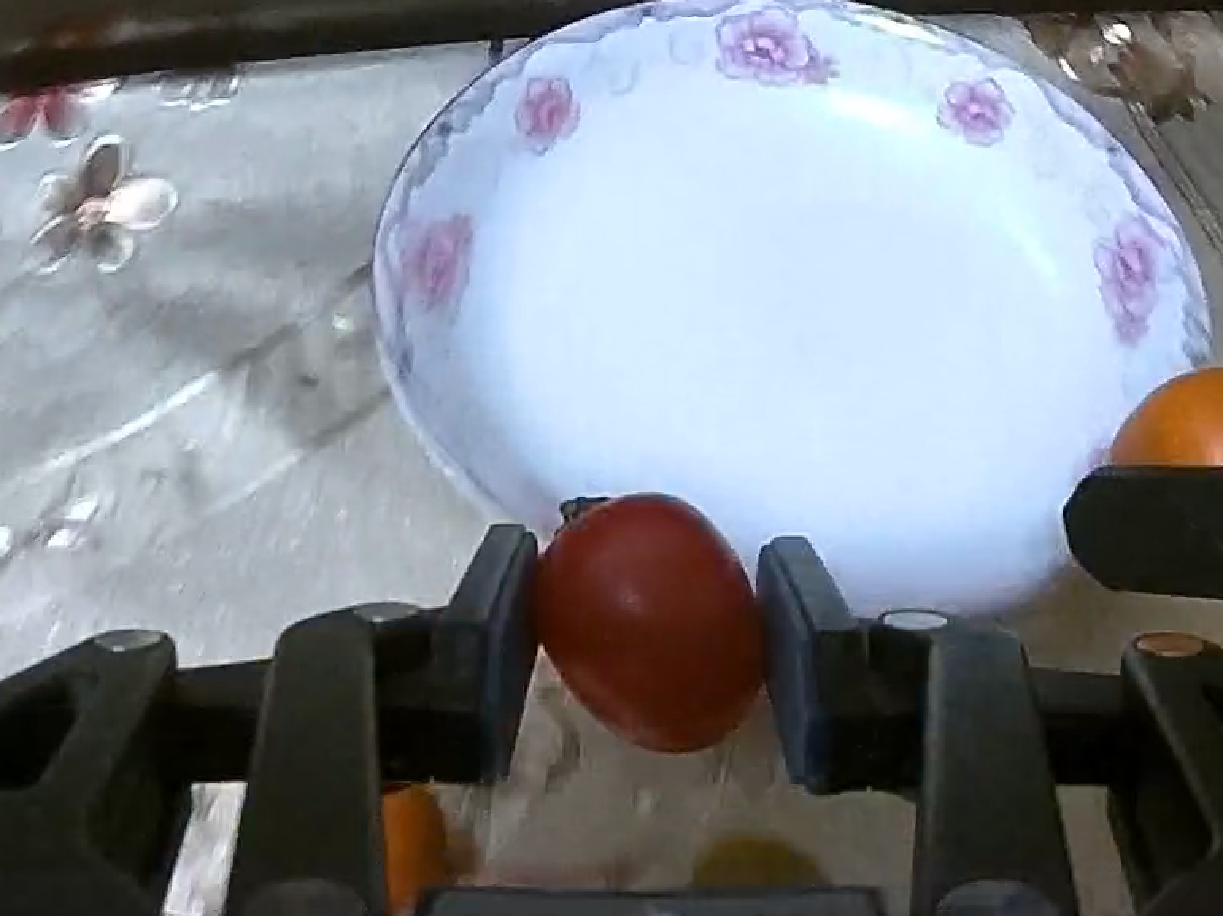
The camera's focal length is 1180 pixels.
For a 1 cm opening, is the small red tomato at column 640, row 605 narrow enough? (Y/N)
N

Between the white floral plate at column 782, row 261 and the small red tomato at column 640, row 605, what's closest to the camera?
the small red tomato

